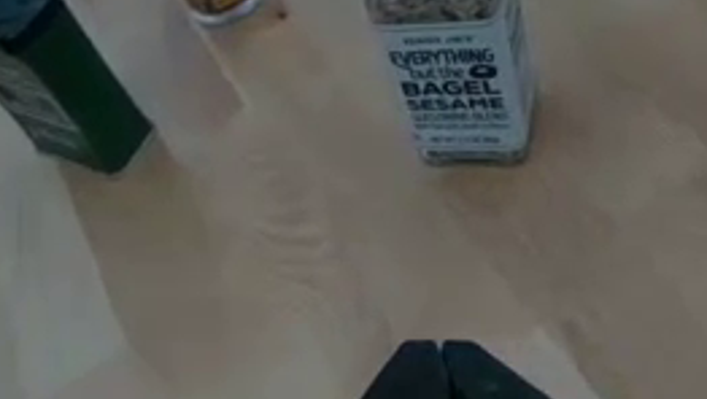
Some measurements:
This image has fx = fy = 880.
I want to know how far the spot at pixel <670, 219> is from the camera. In inches, please. -> Approximately 11.7 inches
Is it the spot at pixel <252, 47> or the spot at pixel <352, 287> that's farther from the camera? -> The spot at pixel <252, 47>
How far back from the lens is the spot at pixel <76, 12>, in inches? -> Approximately 18.7 inches
